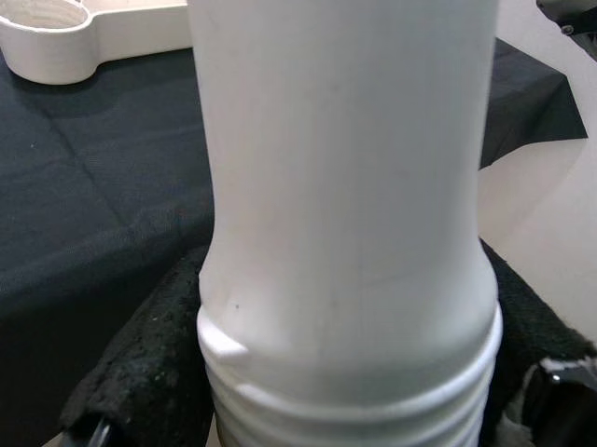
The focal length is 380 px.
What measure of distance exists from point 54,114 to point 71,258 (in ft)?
0.369

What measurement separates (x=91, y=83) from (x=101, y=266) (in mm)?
157

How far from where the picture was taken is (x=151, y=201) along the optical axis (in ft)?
0.677

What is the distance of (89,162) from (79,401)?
19.5 centimetres

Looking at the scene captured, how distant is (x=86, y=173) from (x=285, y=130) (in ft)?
0.642

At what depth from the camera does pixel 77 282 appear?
7.06 inches

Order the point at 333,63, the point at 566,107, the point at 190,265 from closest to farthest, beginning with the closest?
the point at 333,63 < the point at 190,265 < the point at 566,107

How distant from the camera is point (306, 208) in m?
0.055

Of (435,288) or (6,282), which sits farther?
(6,282)

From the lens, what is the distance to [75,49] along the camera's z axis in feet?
0.843

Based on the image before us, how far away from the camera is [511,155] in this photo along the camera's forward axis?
2.281 ft

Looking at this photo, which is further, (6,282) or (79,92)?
(79,92)

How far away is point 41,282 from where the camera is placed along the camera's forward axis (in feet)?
0.566

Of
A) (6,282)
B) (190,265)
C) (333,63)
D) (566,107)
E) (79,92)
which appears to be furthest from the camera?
(566,107)

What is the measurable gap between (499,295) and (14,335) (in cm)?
19.5

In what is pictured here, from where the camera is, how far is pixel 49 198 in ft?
0.629

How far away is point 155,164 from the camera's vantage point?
0.226 meters

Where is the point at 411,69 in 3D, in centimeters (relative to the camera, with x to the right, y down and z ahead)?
(1.6, -2.2, 5.3)

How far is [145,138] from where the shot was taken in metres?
0.240

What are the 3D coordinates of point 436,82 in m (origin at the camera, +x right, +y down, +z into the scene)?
(0.020, -0.021, 0.055)

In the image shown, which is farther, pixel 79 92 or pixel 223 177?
pixel 79 92

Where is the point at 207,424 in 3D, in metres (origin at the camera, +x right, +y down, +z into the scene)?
(-0.016, 0.035, 0.066)
